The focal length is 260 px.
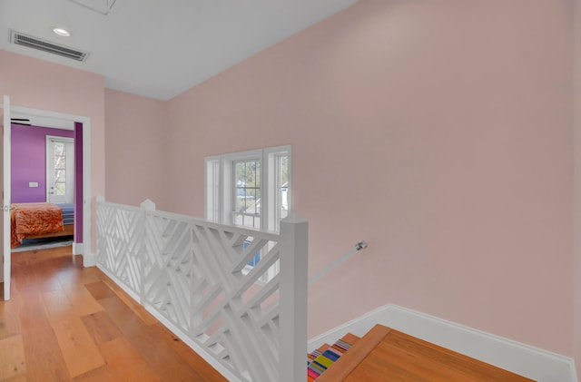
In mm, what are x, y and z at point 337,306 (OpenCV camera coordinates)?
(416, 1026, 2350)

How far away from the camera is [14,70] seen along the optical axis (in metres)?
3.14

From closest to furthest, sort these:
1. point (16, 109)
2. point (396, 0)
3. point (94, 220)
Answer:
point (396, 0) → point (16, 109) → point (94, 220)

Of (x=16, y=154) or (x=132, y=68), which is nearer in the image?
(x=132, y=68)

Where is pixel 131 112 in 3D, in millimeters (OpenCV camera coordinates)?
(-2672, -1325, 4430)

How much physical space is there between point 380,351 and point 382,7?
2536 millimetres

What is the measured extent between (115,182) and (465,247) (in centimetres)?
475

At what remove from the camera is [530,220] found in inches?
59.1

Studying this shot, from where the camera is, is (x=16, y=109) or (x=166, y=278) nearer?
(x=166, y=278)

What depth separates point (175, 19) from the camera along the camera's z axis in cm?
250

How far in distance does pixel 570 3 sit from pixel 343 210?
1.80m

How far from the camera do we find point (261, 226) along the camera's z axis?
124 inches

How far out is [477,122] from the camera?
65.4 inches

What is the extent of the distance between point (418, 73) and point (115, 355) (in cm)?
285

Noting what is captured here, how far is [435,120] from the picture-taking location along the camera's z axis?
6.01ft

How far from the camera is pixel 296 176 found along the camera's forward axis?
8.91 feet

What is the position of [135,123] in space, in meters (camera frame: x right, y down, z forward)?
(-2.63, -1.14, 4.49)

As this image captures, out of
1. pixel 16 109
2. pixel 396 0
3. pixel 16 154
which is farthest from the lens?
pixel 16 154

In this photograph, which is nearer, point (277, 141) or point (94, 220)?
point (277, 141)

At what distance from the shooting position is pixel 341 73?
235 cm

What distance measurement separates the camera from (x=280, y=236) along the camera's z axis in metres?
1.22

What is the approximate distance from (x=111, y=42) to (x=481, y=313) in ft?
13.7

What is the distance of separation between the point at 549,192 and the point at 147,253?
118 inches
